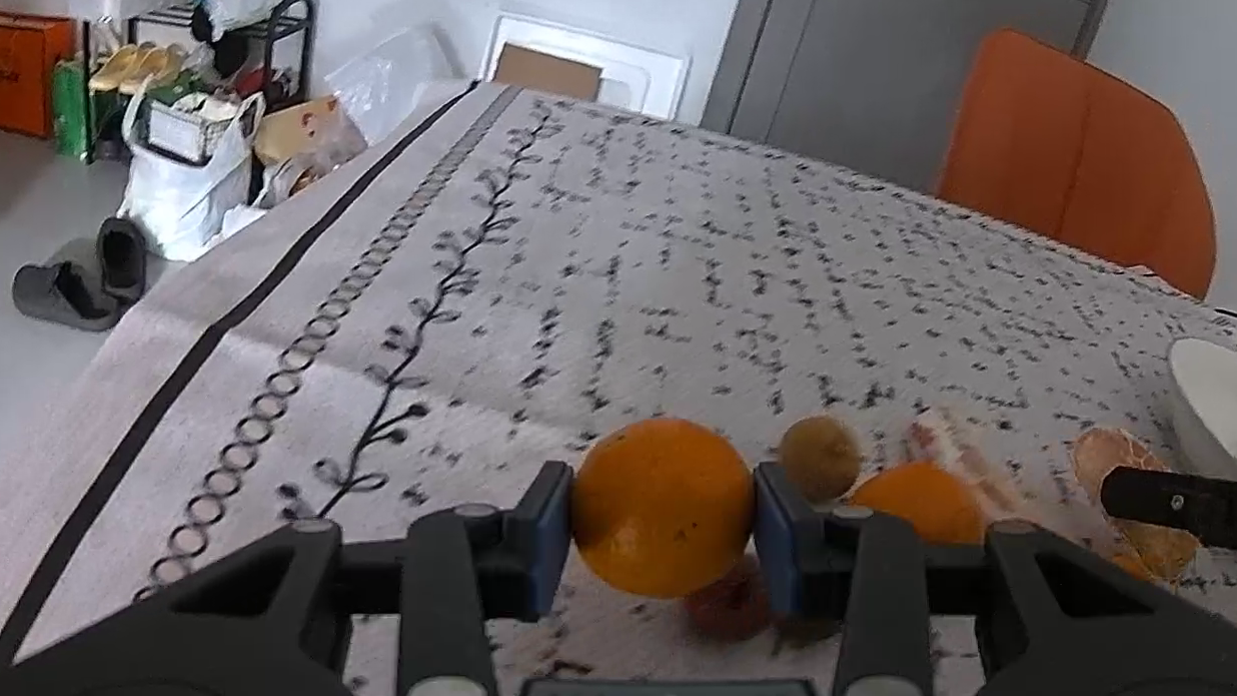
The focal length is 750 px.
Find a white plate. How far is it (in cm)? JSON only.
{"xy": [1226, 395], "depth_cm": 36.7}
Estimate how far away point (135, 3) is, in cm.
135.4
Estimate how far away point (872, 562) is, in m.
0.087
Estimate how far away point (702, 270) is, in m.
0.347
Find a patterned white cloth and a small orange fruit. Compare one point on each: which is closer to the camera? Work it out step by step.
Patterned white cloth: pixel (531, 277), depth: about 30.1 cm
Small orange fruit: pixel (665, 490), depth: about 12.7 cm
Depths: 12.7 < 30.1
Answer: small orange fruit
